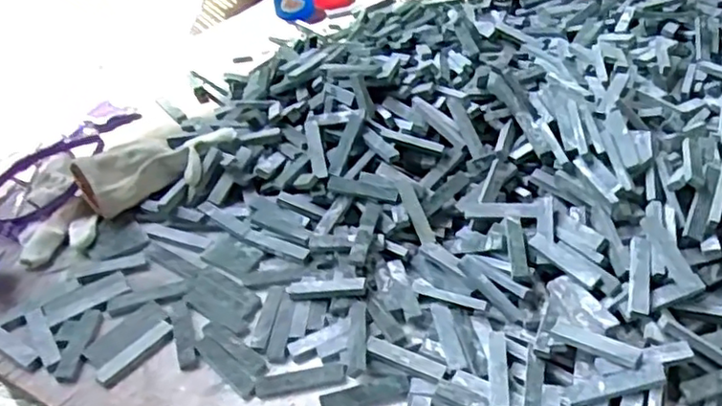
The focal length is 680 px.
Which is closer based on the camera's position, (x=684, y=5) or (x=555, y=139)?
(x=555, y=139)

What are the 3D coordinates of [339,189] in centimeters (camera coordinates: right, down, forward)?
(-1.9, -1.2, 59.7)

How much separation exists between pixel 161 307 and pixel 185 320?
0.079ft

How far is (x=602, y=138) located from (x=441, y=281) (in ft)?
0.584

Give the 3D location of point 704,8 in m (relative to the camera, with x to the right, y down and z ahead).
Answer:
(0.394, -0.223, 0.739)

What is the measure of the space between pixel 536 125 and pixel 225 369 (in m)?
0.325

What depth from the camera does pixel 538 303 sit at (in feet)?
1.717

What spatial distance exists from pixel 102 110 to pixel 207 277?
26.2cm

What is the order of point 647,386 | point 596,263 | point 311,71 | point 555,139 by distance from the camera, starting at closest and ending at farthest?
1. point 647,386
2. point 596,263
3. point 555,139
4. point 311,71

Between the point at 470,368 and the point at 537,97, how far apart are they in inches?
10.23

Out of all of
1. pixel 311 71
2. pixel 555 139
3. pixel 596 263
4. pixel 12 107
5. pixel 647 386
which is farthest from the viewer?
pixel 12 107

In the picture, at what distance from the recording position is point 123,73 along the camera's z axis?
1705mm

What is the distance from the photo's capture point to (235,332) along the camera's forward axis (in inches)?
21.08

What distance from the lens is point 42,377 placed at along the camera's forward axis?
1.658ft

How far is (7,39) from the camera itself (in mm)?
1386

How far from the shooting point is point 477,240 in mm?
561

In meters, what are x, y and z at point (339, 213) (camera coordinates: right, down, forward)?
(-0.019, 0.009, 0.595)

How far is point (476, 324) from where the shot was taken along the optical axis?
522mm

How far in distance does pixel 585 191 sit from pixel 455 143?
12.6cm

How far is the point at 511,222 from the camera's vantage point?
1.795 feet

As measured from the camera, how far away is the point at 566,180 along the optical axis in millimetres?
556

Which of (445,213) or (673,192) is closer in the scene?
(673,192)

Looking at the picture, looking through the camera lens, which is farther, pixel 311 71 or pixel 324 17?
pixel 324 17
